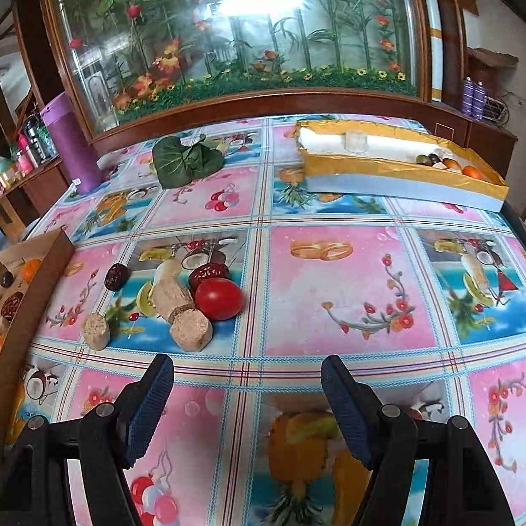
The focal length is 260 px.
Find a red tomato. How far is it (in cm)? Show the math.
Position in the image: (219, 299)
Edge pixels: (194, 299), (243, 299)
Size in the image = 243 - 194 = 49 px
True size ≈ 3.3 cm
Distance from the camera = focal length · true size / size in the image = 260 · 3.3 / 49 = 17.5 cm
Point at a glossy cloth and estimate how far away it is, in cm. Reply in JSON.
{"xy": [334, 289], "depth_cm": 18.6}
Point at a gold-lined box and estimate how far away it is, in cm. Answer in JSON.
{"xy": [397, 178], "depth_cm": 22.3}
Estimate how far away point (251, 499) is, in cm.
10.6
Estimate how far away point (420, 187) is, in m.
0.224
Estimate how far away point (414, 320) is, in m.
0.157
